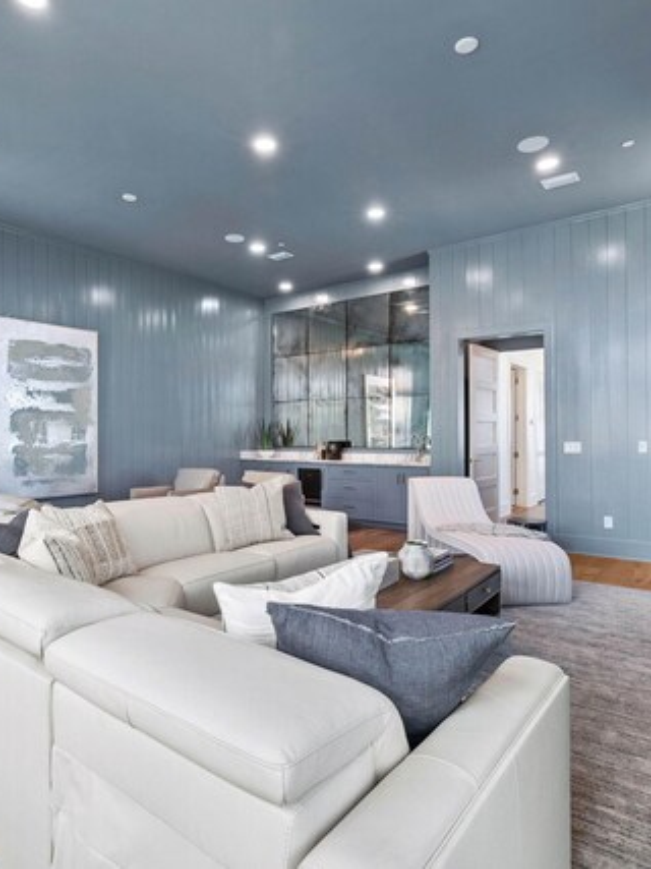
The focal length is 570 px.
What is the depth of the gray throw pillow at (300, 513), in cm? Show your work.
Endpoints: (284, 485), (308, 535)
Real span ≈ 39.7 cm
Apparent span = √((308 - 284)² + (535 - 485)²) = 55 px
Distance = focal length × real span / apparent span = 570 × 39.7 / 55 = 411.4 cm
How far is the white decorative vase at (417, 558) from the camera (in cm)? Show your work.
Endpoints: (415, 540), (415, 580)
Real span ≈ 20.8 cm
Apparent span = 580 - 540 = 40 px
Distance = focal length × real span / apparent span = 570 × 20.8 / 40 = 296.4 cm
